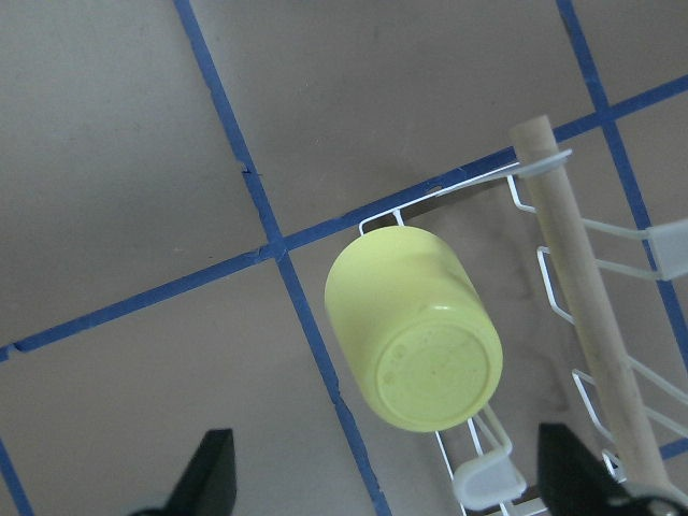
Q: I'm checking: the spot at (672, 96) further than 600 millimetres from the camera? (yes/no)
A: No.
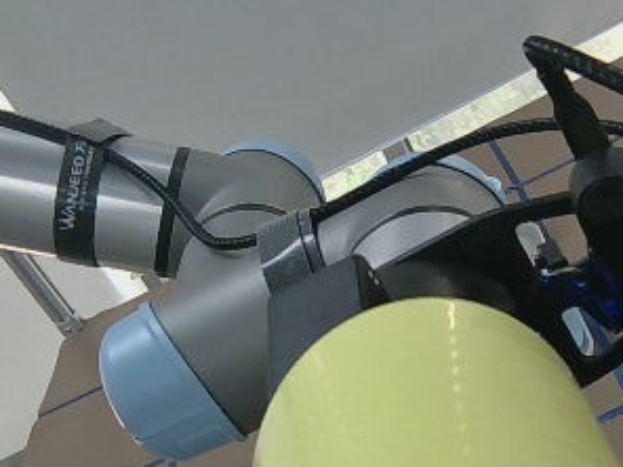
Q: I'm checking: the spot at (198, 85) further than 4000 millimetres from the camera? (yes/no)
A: No.
